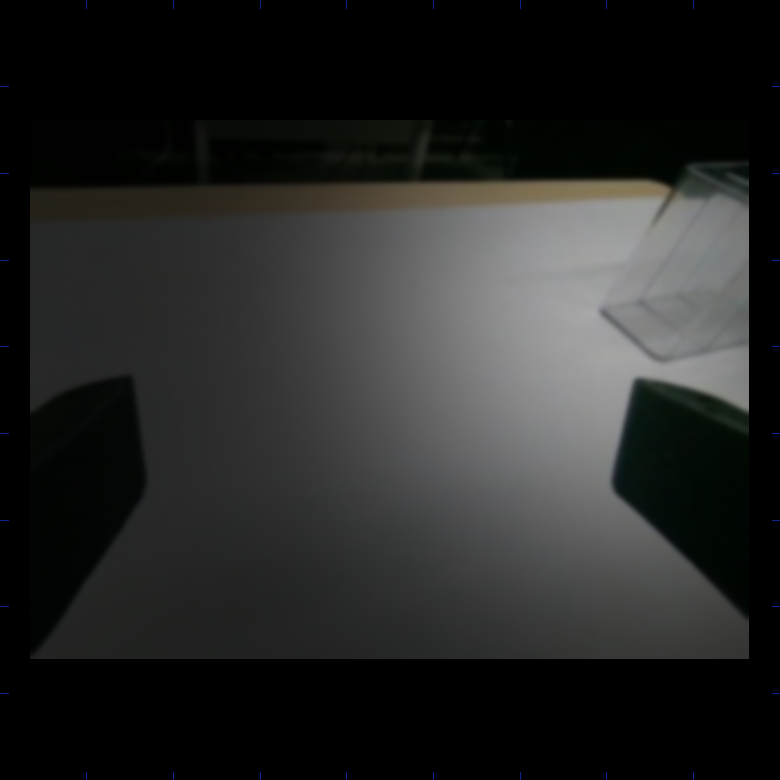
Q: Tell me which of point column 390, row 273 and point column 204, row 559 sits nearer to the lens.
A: Point column 204, row 559.
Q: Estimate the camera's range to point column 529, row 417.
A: 26.9 centimeters.
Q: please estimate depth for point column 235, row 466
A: 20.8 centimeters.
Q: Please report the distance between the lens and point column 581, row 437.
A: 26.6 centimeters.
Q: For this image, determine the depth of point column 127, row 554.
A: 17.1 centimeters.
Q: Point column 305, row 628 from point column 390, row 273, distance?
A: 24.4 centimeters.
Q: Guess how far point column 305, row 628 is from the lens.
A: 16.8 centimeters.
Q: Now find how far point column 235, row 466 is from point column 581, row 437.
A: 17.8 centimeters.
